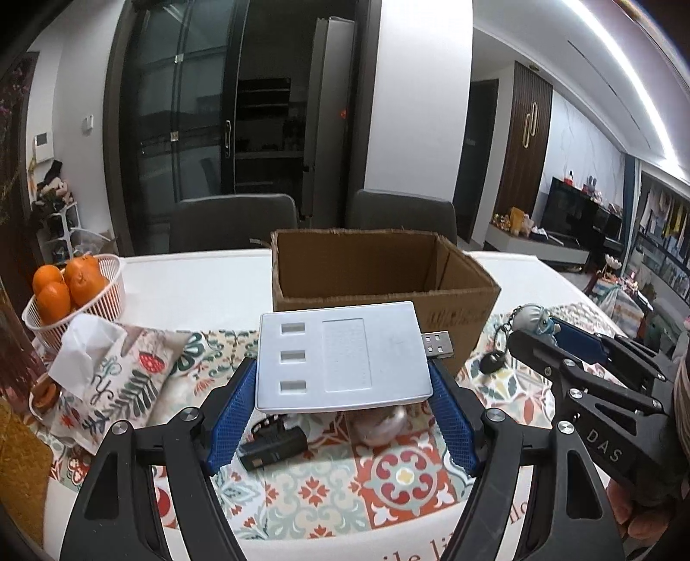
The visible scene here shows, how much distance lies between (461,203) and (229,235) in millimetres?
3198

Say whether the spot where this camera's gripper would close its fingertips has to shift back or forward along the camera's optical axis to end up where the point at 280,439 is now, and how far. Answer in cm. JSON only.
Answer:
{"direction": "forward", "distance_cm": 9.0}

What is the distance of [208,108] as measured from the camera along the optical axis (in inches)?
41.00

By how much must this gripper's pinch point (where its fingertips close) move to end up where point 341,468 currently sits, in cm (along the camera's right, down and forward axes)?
(-0.1, 13.9, 9.3)

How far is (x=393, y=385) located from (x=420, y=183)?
5.057 feet

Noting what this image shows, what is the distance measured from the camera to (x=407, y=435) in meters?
0.259

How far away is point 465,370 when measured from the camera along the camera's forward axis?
34.5cm

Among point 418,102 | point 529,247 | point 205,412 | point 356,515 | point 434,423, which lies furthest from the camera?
point 529,247

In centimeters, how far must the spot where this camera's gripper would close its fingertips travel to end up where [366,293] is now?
26.7

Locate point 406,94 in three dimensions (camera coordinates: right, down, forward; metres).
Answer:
(0.342, -1.065, 1.095)

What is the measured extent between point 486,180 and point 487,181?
2.2 centimetres

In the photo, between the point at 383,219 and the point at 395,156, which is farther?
the point at 395,156

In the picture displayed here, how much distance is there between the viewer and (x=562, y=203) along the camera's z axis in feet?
7.618

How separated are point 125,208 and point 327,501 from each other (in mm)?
1836

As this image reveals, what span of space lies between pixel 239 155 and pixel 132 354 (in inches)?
126.89

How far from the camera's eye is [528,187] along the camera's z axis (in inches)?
89.56

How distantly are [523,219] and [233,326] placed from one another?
9.297 feet

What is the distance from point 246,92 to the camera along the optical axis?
2372mm

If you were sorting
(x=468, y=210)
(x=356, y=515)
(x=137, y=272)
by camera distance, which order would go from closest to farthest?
(x=356, y=515), (x=137, y=272), (x=468, y=210)

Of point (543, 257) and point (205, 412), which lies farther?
point (543, 257)

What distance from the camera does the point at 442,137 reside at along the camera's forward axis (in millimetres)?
1261

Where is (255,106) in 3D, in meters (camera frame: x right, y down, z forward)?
(-1.056, -2.265, 2.510)

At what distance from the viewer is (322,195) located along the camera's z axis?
5.211ft

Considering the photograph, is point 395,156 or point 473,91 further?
point 473,91

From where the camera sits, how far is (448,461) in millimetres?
228

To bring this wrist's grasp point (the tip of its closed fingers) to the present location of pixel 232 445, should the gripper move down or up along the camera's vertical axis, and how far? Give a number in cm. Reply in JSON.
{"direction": "down", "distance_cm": 1.8}

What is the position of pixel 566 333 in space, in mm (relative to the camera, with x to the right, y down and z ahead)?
(153, 27, 132)
